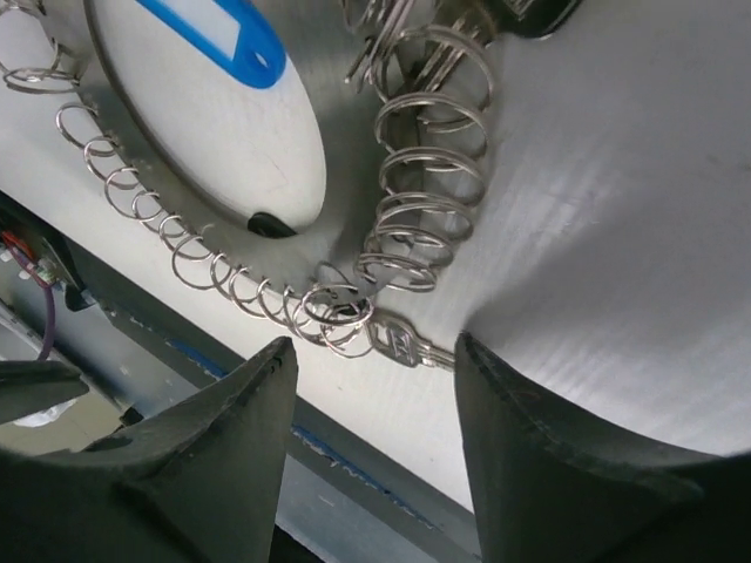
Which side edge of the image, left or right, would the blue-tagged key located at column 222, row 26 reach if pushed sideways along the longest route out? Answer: Right
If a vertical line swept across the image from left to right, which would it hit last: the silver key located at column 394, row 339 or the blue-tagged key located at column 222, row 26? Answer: The silver key
